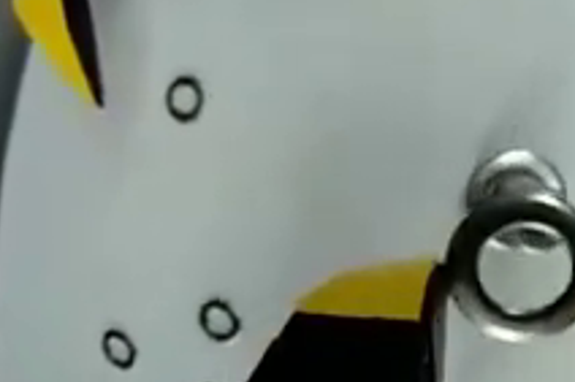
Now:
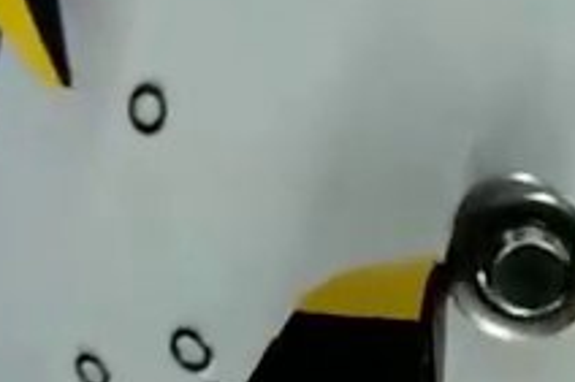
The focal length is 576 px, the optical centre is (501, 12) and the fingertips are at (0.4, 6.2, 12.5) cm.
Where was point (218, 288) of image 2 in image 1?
[241, 267]
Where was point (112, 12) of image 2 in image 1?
[141, 31]
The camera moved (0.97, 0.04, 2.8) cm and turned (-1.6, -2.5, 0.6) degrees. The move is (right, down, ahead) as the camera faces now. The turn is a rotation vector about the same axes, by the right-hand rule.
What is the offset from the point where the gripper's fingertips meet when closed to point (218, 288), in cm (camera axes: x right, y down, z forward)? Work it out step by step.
In image 1: (241, 267)
Lens distortion: too large to triangulate
Depth ≈ 17.0 cm
Right of the camera ≈ -10.1 cm
Down from the camera ≈ 9.9 cm
From the fingertips = (right, down, depth) − fingertips = (-10.1, 9.9, 17.0) − (0.4, 6.2, 12.5) = (-10.5, 3.7, 4.5) cm
Would closing now pinch that exact spot? no
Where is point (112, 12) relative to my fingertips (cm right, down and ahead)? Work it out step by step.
In image 1: (141, 31)
Lens distortion: too large to triangulate
Depth ≈ 18.8 cm
Right of the camera ≈ -15.2 cm
Down from the camera ≈ 0.0 cm
From the fingertips = (right, down, depth) − fingertips = (-15.2, 0.0, 18.8) − (0.4, 6.2, 12.5) = (-15.6, -6.2, 6.3) cm
Would closing now pinch that exact spot? no
